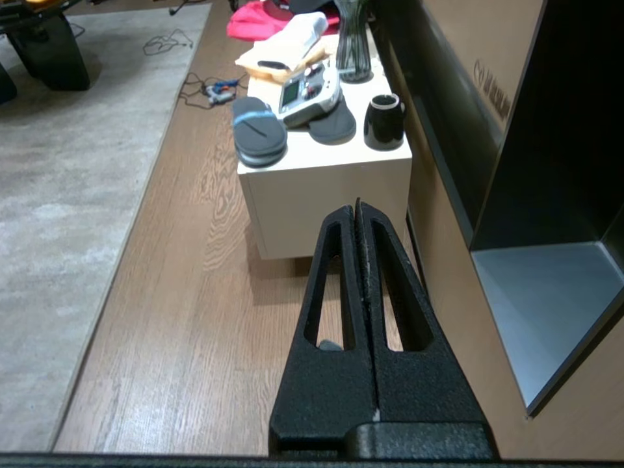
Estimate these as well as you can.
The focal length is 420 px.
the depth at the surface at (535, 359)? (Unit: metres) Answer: approx. 0.590 metres
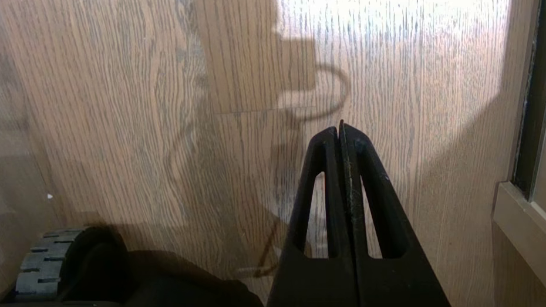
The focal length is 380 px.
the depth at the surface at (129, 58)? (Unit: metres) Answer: approx. 0.456 metres
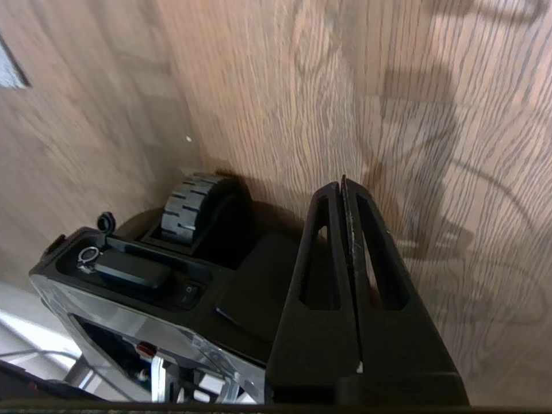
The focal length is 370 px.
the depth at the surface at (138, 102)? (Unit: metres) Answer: approx. 0.538 metres
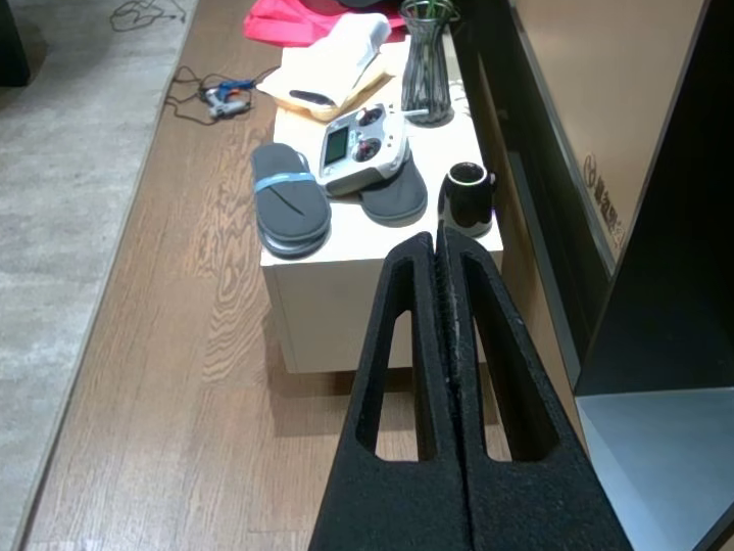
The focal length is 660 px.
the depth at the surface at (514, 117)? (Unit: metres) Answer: approx. 1.247 metres
